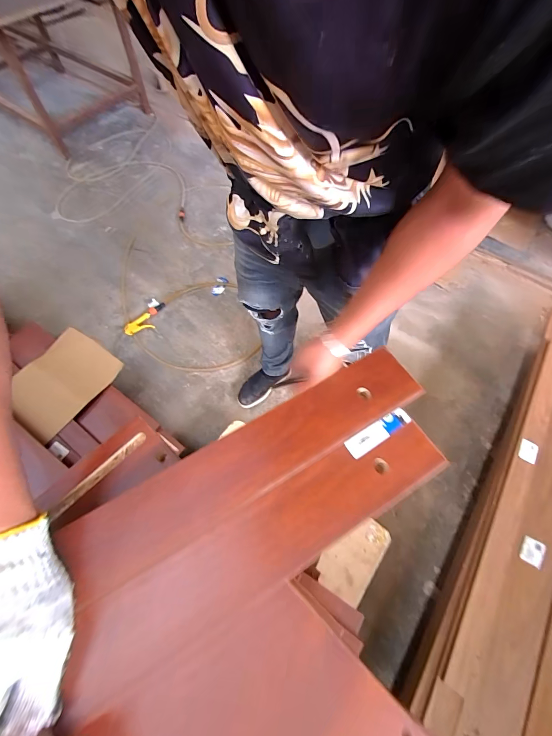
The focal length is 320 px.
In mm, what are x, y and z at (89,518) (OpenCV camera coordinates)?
(-150, 121, 256)

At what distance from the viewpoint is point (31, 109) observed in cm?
167.4

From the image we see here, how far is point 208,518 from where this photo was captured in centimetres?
25.2

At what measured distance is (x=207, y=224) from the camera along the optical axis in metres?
1.623

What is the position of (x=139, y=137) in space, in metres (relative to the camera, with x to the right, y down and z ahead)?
(-0.846, -1.428, 1.970)

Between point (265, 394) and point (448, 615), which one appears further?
point (265, 394)

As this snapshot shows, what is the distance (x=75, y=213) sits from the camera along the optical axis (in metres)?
1.724

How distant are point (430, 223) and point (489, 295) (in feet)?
4.384

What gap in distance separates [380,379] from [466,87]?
215 millimetres

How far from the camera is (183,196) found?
5.641 ft

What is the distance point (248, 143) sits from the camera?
0.945 feet

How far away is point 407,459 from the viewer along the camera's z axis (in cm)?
27.5

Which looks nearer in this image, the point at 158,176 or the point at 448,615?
the point at 448,615

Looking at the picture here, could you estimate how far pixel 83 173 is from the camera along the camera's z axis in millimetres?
1866

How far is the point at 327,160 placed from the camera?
0.310 meters

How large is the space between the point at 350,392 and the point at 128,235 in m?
1.723

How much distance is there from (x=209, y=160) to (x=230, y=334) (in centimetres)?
117.2

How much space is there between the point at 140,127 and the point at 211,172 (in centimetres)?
67.6

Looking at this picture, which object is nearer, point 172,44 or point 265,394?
point 172,44

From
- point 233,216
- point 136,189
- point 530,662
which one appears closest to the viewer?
point 233,216

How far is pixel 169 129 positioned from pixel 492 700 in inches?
109.44

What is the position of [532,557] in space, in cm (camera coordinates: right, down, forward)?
(63.6, 47.0, 78.8)

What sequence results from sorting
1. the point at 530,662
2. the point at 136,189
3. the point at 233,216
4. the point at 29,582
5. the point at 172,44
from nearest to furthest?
the point at 29,582 → the point at 172,44 → the point at 233,216 → the point at 530,662 → the point at 136,189
